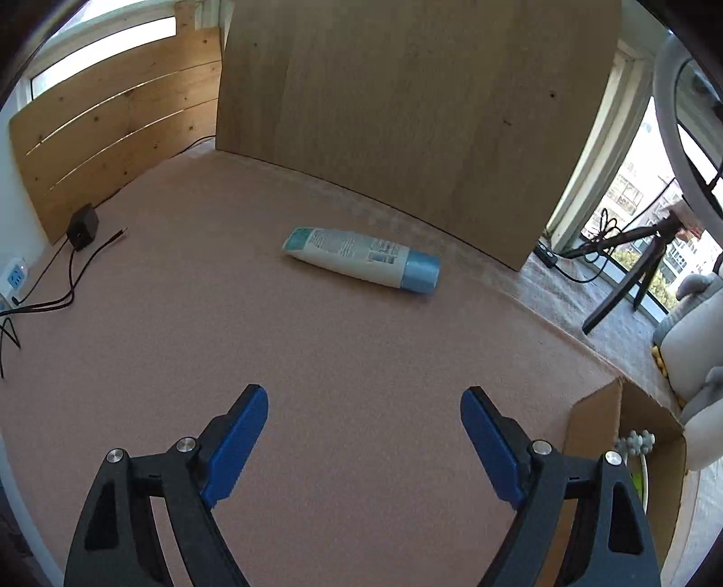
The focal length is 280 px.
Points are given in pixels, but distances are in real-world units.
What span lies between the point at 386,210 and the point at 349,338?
0.187 meters

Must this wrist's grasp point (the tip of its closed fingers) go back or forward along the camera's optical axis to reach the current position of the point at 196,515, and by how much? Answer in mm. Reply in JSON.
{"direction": "back", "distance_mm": 90}

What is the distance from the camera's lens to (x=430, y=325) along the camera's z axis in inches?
9.15

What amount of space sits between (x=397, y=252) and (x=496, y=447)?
189mm

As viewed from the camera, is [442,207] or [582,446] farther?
[442,207]

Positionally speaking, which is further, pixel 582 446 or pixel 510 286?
pixel 510 286

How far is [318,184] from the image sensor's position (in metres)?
0.349

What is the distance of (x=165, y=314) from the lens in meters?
0.206

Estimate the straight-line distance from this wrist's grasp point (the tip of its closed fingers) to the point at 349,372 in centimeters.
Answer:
7.2

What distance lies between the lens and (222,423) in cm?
7.4

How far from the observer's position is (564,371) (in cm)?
21.8

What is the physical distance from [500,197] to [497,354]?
0.556ft

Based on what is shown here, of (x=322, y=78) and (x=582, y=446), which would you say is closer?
(x=582, y=446)

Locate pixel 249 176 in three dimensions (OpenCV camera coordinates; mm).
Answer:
(-167, -201, 351)

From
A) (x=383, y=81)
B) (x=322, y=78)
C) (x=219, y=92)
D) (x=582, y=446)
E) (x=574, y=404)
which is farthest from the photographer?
(x=219, y=92)

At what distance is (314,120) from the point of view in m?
0.309

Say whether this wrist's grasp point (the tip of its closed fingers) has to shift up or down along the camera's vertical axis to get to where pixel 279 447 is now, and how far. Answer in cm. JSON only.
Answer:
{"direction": "down", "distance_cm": 5.1}

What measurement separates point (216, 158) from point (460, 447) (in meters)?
0.540

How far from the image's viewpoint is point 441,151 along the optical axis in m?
0.264

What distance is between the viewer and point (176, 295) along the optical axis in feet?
0.717

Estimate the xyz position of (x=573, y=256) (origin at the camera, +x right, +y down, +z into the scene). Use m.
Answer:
(0.308, -0.083, 0.316)

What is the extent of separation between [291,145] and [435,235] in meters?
0.248

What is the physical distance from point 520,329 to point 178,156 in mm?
635

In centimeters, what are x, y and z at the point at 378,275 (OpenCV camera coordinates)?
(1.4, -3.2, 23.5)

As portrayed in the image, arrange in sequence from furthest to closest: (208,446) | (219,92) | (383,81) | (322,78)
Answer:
1. (219,92)
2. (322,78)
3. (383,81)
4. (208,446)

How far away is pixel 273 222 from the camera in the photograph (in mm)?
290

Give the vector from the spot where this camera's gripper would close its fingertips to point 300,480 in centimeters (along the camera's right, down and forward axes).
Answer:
(-4.1, 7.0, 2.2)
